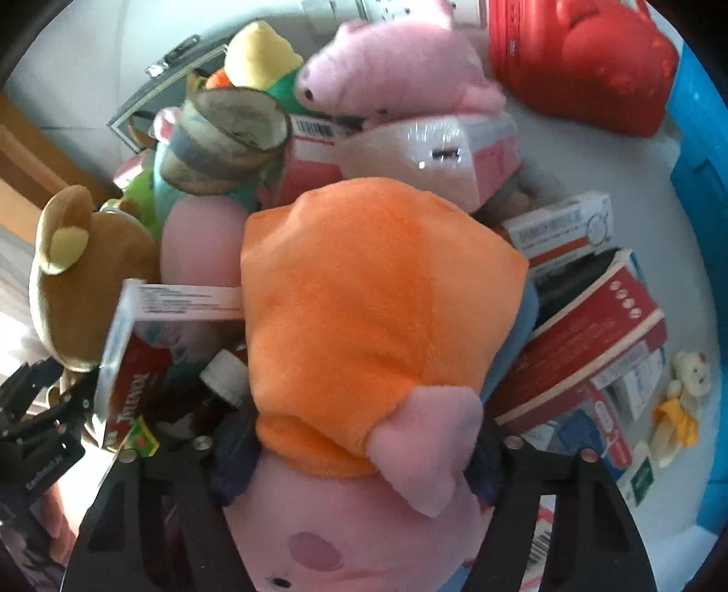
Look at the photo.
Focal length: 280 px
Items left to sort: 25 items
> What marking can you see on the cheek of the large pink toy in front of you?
There is a darker pink round spot on its cheek.
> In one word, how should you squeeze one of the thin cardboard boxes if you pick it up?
Gently
> the surface at [461, 311] vs the surface at [587, 427], which is further away
the surface at [587, 427]
> Depth to the orange dress near [373, 310], please.
7.9 cm
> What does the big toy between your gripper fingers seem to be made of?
It seems to be made of soft, fuzzy plush fabric.
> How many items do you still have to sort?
25 items
